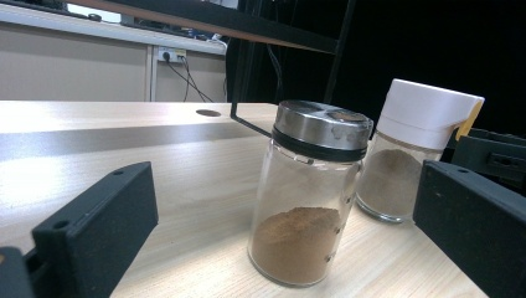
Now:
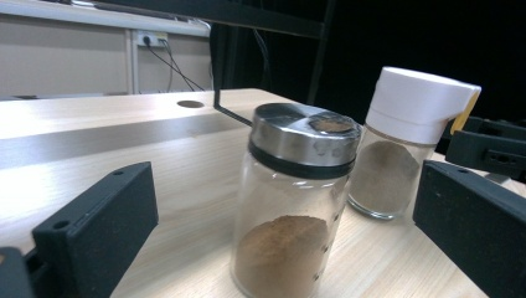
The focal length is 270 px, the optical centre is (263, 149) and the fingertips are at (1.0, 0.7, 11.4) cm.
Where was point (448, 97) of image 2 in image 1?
[453, 105]
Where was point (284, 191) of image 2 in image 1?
[303, 173]
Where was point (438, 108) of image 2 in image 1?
[444, 115]
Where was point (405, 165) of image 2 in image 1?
[412, 170]
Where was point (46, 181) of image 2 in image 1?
[56, 173]
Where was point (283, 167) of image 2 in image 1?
[303, 148]
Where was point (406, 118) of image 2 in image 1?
[413, 124]
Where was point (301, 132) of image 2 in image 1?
[321, 118]
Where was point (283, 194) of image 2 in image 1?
[302, 176]
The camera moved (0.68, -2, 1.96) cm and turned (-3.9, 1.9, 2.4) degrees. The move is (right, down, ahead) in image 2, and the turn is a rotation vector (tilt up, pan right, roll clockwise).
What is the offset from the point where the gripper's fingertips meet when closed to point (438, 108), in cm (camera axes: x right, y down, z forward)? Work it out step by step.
Same point in image 1: (444, 115)
Lens distortion: small
Without the rotation = (444, 115) rotated by (3.9, -1.9, -2.4) degrees = (431, 90)
Parallax in y = 90 - 108 = -18 px
Pixels from centre = 90 - 149 = -59 px
Depth = (focal length * move down - pixels from centre * move ahead) / parallax = (270 * (-2) - (-59) * 1.96) / (-18) = (-540 - (-115.64)) / (-18) = -424.36 / (-18) = 23.6 cm
Right of the camera ~ 15.5 cm
Down from the camera ~ -3.6 cm
From the fingertips = (right, down, depth) - fingertips = (15.5, -3.6, 23.6) - (1.0, 0.7, 11.4) = (14.5, -4.3, 12.2) cm
Between the fingers? no
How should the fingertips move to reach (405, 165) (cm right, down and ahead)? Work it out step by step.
Same point in image 1: (412, 170)
Lens distortion: small
Without the rotation = (412, 170) rotated by (3.9, -1.9, -2.4) degrees = (401, 145)
Parallax in y = 145 - 165 = -20 px
Pixels from centre = 145 - 149 = -4 px
Depth = (focal length * move down - pixels from centre * move ahead) / parallax = (270 * (-2) - (-4) * 1.96) / (-20) = (-540 - (-7.84)) / (-20) = -532.16 / (-20) = 26.6 cm
Right of the camera = (x - centre x) * depth / focal length = (405 - 263) * 26.6 / 270 = 14.0 cm
Down from the camera = (y - centre y) * depth / focal length = (165 - 149) * 26.6 / 270 = 1.6 cm
From the fingertips = (right, down, depth) - fingertips = (14.0, 1.6, 26.6) - (1.0, 0.7, 11.4) = (13.0, 0.9, 15.2) cm
Between the fingers? no
